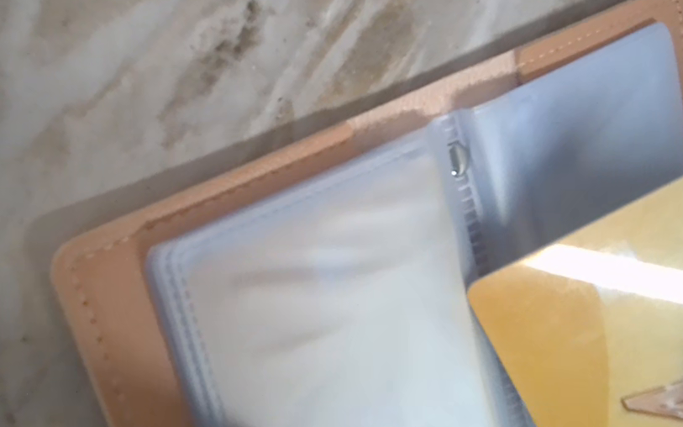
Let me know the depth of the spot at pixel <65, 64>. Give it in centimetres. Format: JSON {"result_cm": 8.2}
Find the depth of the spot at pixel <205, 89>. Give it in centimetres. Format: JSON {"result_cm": 9.5}
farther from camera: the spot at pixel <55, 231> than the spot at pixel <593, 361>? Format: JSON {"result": false}
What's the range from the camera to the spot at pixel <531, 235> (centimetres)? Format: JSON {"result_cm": 13.5}
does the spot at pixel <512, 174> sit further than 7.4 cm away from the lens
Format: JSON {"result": true}
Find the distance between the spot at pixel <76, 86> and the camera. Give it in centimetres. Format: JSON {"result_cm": 8.4}
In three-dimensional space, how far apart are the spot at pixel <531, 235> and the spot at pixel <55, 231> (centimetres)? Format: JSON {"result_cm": 10.0}
